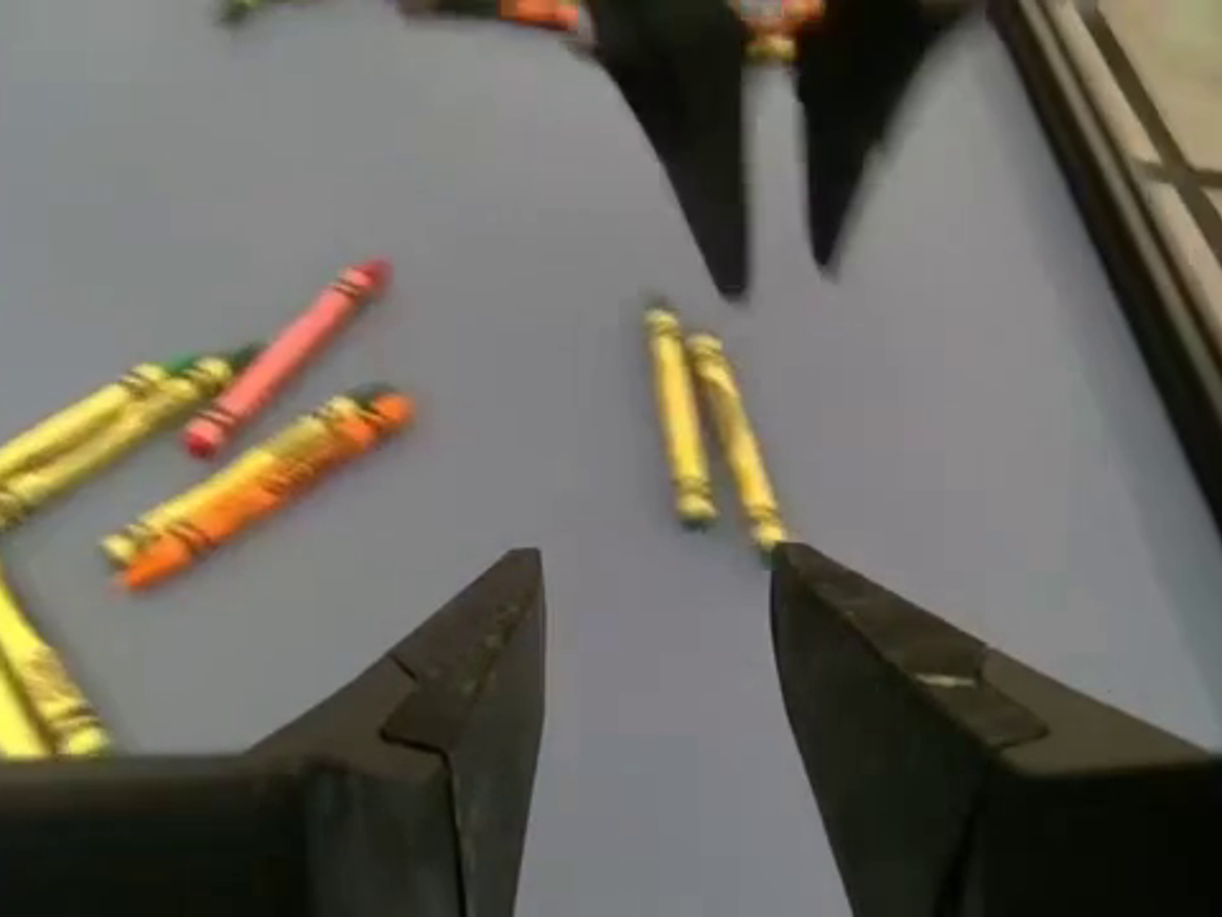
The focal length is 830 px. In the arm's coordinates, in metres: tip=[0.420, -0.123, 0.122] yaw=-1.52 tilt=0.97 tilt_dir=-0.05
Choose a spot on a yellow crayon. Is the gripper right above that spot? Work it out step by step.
Yellow crayon: at (711, 368)
Spot straight below the gripper: (550, 803)
Gap right in the picture ≈ 0.049 m
Gap up in the picture ≈ 0.136 m
Picture right, in the arm's axes = (cos(yaw), sin(yaw)) = (cos(-1.52), sin(-1.52)) = (0.051, -0.999)
Picture up, in the arm's axes = (-sin(yaw), cos(yaw)) = (0.999, 0.051)
Move = gap right × picture right + gap up × picture up = 0.049 × (0.051, -0.999) + 0.136 × (0.999, 0.051) = (0.138, -0.042) m
Goal = tip + move = (0.420, -0.123) + (0.138, -0.042) = (0.558, -0.165) m
Distance to move = √(0.138² + (-0.042)²) = 0.144 m
Lined up (within 0.02 m)? 0.144 ≥ 0.02, so no
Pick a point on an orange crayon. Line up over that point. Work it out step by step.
Orange crayon: at (370, 416)
Spot straight below the gripper: (550, 803)
Gap right in the picture ≈ -0.059 m
Gap up in the picture ≈ 0.106 m
Picture right, in the arm's axes = (cos(yaw), sin(yaw)) = (cos(-1.52), sin(-1.52)) = (0.051, -0.999)
Picture up, in the arm's axes = (-sin(yaw), cos(yaw)) = (0.999, 0.051)
Move = gap right × picture right + gap up × picture up = -0.059 × (0.051, -0.999) + 0.106 × (0.999, 0.051) = (0.103, 0.064) m
Goal = tip + move = (0.420, -0.123) + (0.103, 0.064) = (0.523, -0.059) m
Distance to move = √(0.103² + 0.064²) = 0.121 m
Lined up to begin with (within 0.02 m)? 0.121 ≥ 0.02, so no
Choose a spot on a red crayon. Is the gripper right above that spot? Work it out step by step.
Red crayon: at (360, 281)
Spot straight below the gripper: (550, 803)
Gap right in the picture ≈ -0.069 m
Gap up in the picture ≈ 0.159 m
Picture right, in the arm's axes = (cos(yaw), sin(yaw)) = (cos(-1.52), sin(-1.52)) = (0.051, -0.999)
Picture up, in the arm's axes = (-sin(yaw), cos(yaw)) = (0.999, 0.051)
Move = gap right × picture right + gap up × picture up = -0.069 × (0.051, -0.999) + 0.159 × (0.999, 0.051) = (0.155, 0.077) m
Goal = tip + move = (0.420, -0.123) + (0.155, 0.077) = (0.575, -0.046) m
Distance to move = √(0.155² + 0.077²) = 0.173 m
Lined up (within 0.02 m)? 0.173 ≥ 0.02, so no
